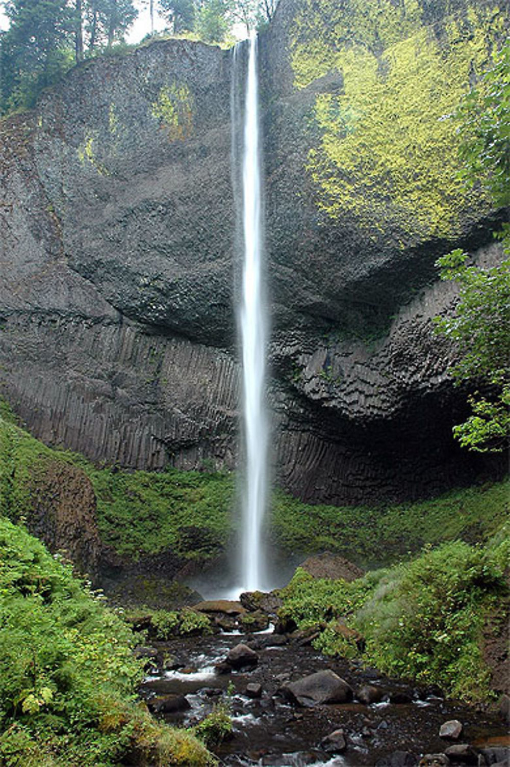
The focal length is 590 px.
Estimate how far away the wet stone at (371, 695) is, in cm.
687.9
